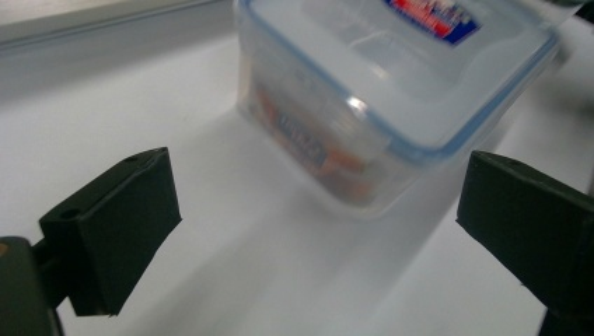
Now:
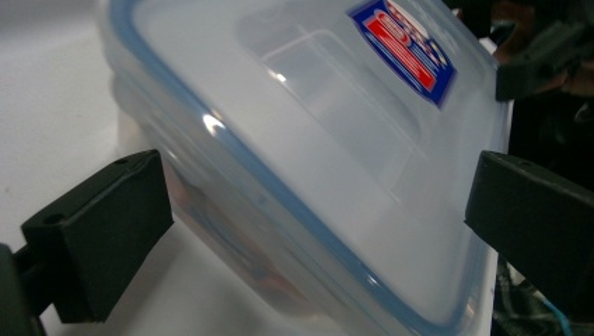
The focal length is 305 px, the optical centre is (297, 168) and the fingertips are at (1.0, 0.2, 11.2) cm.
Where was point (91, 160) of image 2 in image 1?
[223, 108]
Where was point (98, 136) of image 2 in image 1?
[227, 97]
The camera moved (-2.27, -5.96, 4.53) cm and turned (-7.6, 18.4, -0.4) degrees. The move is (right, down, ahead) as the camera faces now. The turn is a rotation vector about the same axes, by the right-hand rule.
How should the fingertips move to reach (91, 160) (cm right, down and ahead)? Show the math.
In image 1: (223, 108)
Lens distortion: small
Without the rotation = (223, 108) rotated by (7.6, -18.4, 0.4) degrees = (101, 51)
Shift in y = 51 − 160 = -109 px
Pixels from centre = 51 − 168 = -117 px
Depth = (focal length × move down − pixels from centre × move ahead) ÷ shift = (305 × (-5.96) − (-117) × 4.53) ÷ (-109) = (-1817.8 − (-530.01)) ÷ (-109) = -1287.79 ÷ (-109) = 11.8 cm
Right of the camera = (x − centre x) × depth ÷ focal length = (91 − 297) × 11.8 ÷ 305 = -8.0 cm
Down from the camera = (y − centre y) × depth ÷ focal length = (160 − 168) × 11.8 ÷ 305 = -0.3 cm
Offset = (right, down, depth) − fingertips = (-8.0, -0.3, 11.8) − (1.0, 0.2, 11.2) = (-9.0, -0.5, 0.6) cm
Between the fingers? no
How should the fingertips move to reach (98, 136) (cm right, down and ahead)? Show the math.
In image 1: (227, 97)
Lens distortion: small
Without the rotation = (227, 97) rotated by (7.6, -18.4, 0.4) degrees = (106, 37)
Shift in y = 37 − 136 = -99 px
Pixels from centre = 37 − 168 = -131 px
Depth = (focal length × move down − pixels from centre × move ahead) ÷ shift = (305 × (-5.96) − (-131) × 4.53) ÷ (-99) = (-1817.8 − (-593.43)) ÷ (-99) = -1224.37 ÷ (-99) = 12.4 cm
Right of the camera = (x − centre x) × depth ÷ focal length = (98 − 297) × 12.4 ÷ 305 = -8.1 cm
Down from the camera = (y − centre y) × depth ÷ focal length = (136 − 168) × 12.4 ÷ 305 = -1.3 cm
Offset = (right, down, depth) − fingertips = (-8.1, -1.3, 12.4) − (1.0, 0.2, 11.2) = (-9.1, -1.5, 1.2) cm
Between the fingers? no
